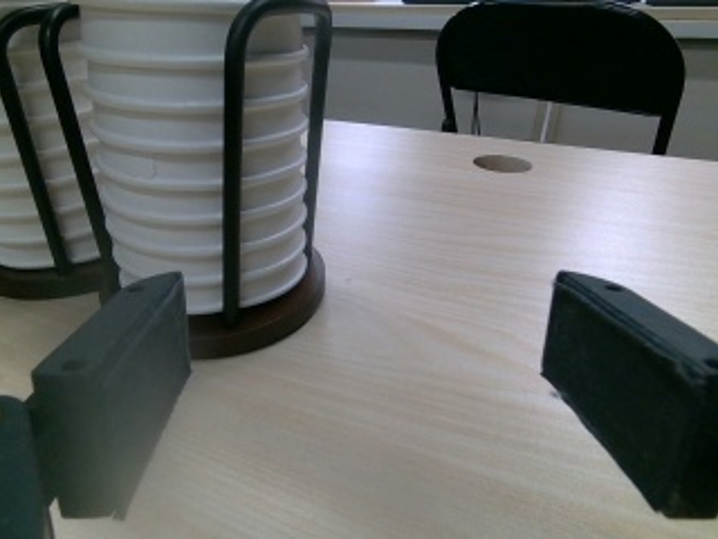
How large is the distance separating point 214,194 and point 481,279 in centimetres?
14.9

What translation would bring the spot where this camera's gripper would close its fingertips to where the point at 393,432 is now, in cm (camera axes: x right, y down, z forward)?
(1.1, 5.0, 5.9)

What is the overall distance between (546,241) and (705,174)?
21.5 centimetres

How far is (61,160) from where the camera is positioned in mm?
216

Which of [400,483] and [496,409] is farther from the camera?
[496,409]

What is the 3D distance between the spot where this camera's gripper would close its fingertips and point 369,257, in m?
0.168

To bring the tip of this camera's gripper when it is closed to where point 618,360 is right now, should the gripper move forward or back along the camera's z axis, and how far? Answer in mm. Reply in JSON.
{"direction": "back", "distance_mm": 30}

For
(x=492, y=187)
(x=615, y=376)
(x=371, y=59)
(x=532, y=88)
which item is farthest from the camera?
(x=371, y=59)

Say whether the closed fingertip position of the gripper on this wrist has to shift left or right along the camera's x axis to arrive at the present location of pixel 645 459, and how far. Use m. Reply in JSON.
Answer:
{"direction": "right", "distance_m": 0.043}

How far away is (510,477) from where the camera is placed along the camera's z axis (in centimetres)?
15.8

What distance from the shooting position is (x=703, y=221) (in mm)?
338

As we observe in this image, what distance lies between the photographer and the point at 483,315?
23.4 cm

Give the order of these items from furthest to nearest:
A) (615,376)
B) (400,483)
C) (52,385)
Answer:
1. (400,483)
2. (615,376)
3. (52,385)

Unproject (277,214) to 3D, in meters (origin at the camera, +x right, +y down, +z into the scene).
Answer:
(-0.033, -0.022, 0.197)

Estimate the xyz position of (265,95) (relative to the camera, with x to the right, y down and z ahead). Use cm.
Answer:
(-3.3, -6.1, 17.0)

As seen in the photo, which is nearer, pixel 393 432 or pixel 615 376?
pixel 615 376

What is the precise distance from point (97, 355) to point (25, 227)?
0.203 m

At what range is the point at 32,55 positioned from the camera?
19.2cm

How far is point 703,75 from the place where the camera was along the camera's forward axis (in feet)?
4.192

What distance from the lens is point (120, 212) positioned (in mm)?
184

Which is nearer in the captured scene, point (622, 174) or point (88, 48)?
point (88, 48)

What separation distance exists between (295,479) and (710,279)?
0.801 ft

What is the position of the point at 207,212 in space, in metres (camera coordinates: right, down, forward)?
(-0.057, -0.021, 0.179)

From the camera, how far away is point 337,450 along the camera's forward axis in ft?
0.536

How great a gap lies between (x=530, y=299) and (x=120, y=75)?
20.4cm

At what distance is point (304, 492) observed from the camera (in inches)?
5.86

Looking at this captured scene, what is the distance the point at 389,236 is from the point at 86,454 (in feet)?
0.821
